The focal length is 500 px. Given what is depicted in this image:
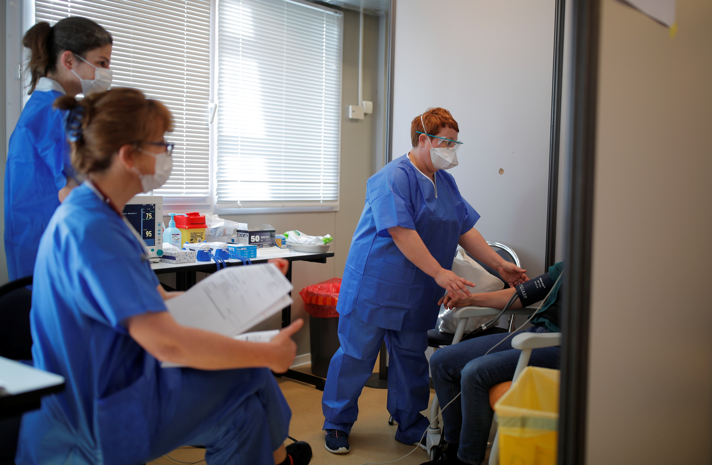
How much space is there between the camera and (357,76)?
145 inches

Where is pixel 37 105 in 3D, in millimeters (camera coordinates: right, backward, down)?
(-1010, -1590, -403)

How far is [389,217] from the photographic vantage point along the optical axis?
2.00 metres

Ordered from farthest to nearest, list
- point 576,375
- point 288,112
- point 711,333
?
point 288,112, point 711,333, point 576,375

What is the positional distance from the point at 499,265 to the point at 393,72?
141 centimetres

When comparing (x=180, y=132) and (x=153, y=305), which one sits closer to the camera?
(x=153, y=305)

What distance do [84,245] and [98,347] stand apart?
21 cm

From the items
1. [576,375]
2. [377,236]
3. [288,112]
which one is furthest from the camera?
[288,112]

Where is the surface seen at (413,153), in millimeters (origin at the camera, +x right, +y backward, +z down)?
(256, -2227, -351)

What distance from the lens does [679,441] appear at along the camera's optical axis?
4.41ft

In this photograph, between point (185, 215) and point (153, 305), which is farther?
point (185, 215)

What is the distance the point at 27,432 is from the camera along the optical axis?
1051 millimetres

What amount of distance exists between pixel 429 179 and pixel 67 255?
1.50 metres

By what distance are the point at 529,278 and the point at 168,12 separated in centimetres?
248

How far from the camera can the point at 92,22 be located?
5.62ft

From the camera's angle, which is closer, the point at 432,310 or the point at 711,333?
the point at 711,333

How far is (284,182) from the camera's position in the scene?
3428mm

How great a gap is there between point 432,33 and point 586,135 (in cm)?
216

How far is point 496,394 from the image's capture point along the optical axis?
165 cm

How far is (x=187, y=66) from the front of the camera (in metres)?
2.96

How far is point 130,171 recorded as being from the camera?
3.65 feet

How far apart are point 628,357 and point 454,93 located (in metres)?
1.92

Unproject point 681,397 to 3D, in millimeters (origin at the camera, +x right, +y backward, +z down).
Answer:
(865, -1332, 439)
